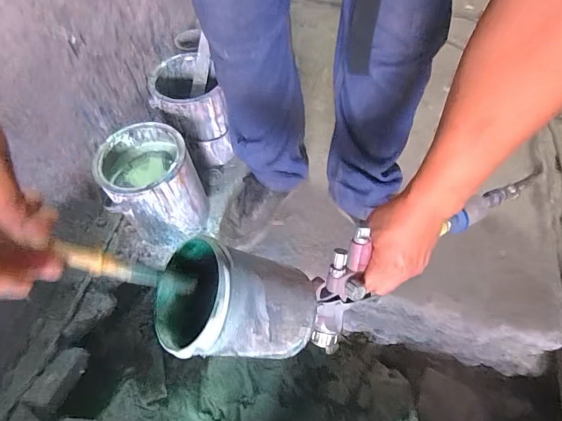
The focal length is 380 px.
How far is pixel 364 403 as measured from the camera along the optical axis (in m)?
0.847

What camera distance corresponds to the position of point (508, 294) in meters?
0.720

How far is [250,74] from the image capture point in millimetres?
587

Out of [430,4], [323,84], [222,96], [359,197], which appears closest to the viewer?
[430,4]

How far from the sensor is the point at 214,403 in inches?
33.54

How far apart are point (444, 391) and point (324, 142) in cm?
69.0

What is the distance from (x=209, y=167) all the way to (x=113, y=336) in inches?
18.73

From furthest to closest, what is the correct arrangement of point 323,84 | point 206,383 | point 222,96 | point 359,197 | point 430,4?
point 323,84, point 206,383, point 222,96, point 359,197, point 430,4

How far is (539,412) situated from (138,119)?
1.098 metres

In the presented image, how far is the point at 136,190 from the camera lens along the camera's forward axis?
2.158 feet

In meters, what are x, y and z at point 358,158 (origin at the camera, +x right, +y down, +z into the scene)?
(0.139, -0.093, 0.689)

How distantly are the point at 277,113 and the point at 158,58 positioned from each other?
499mm

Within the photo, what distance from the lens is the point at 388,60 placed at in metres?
0.548

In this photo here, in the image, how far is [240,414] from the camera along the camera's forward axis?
2.668 feet

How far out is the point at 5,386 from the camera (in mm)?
679

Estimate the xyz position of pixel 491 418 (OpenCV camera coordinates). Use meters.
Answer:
(0.445, 0.440, 0.813)

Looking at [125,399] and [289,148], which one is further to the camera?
[125,399]

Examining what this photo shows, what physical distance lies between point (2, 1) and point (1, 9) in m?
0.011

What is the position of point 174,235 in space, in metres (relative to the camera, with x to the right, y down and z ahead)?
(-0.216, 0.050, 0.779)

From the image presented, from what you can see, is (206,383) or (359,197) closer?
(359,197)

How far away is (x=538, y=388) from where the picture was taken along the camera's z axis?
2.589 ft

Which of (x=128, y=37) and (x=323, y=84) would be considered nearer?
(x=128, y=37)

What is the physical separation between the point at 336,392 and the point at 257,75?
691 mm
